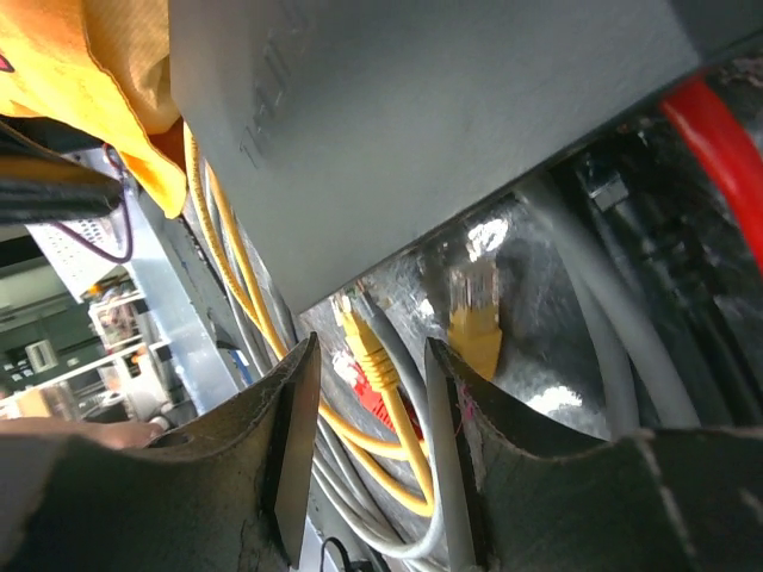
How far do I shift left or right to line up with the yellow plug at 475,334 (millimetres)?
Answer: 29 millimetres right
